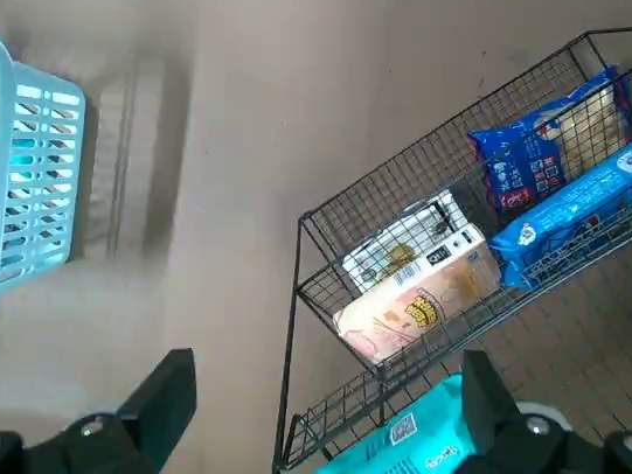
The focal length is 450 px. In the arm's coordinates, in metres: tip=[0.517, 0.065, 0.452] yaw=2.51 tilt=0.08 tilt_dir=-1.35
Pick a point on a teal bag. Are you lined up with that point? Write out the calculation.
Teal bag: at (414, 432)
Spot straight below the gripper: (371, 214)
Offset right in the picture ~ 0.033 m
Offset up in the picture ~ -0.072 m
Picture right, in the arm's axes = (cos(yaw), sin(yaw)) = (cos(2.51), sin(2.51)) = (-0.807, 0.590)
Picture up, in the arm's axes = (-sin(yaw), cos(yaw)) = (-0.590, -0.807)
Move = offset right * picture right + offset up * picture up = 0.033 * (-0.807, 0.590) + (-0.072) * (-0.590, -0.807) = (0.016, 0.078) m
Target = tip + move = (0.517, 0.065) + (0.016, 0.078) = (0.533, 0.143) m
Length of the move = sqrt(0.016**2 + 0.078**2) = 0.080 m
Lined up (within 0.02 m)? 0.080 >= 0.02, so no
